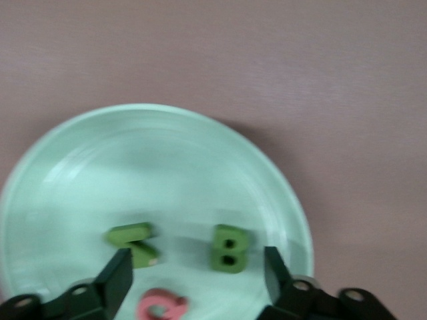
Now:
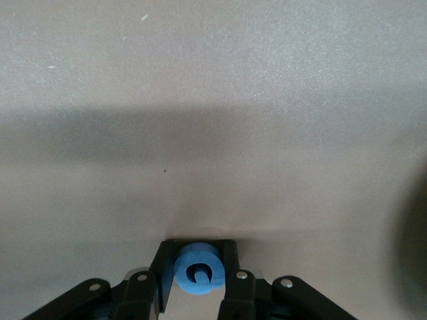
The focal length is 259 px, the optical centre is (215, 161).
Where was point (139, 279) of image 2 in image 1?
on the gripper
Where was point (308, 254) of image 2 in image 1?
out of view
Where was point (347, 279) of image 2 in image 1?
out of view
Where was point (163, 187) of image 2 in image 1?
out of view
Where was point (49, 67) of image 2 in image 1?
out of view
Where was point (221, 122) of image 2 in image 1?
out of view
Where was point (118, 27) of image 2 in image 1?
out of view
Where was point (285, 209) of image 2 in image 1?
out of view
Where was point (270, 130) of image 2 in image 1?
out of view
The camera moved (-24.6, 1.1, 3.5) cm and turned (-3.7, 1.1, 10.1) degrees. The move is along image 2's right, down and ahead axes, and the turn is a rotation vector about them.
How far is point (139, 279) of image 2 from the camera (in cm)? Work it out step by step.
Match in image 1: it moves with the camera, so can't triangulate
Estimated depth ≈ 11.4 cm
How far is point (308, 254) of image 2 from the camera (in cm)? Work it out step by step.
Match in image 1: out of view, so can't triangulate
Estimated depth ≈ 15.7 cm
